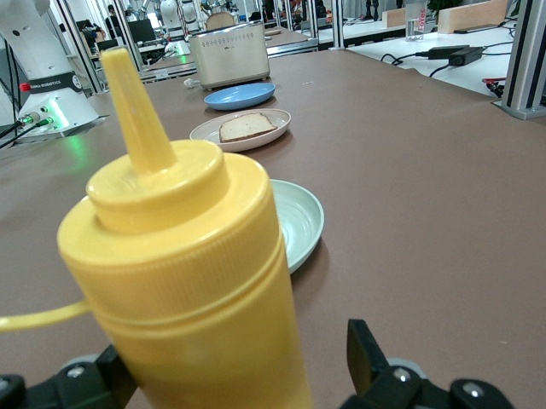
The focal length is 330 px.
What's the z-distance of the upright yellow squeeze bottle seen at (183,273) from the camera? Approximately 7.6 cm
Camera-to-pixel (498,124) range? Approximately 50.8 cm
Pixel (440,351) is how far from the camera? Approximately 21.3 cm
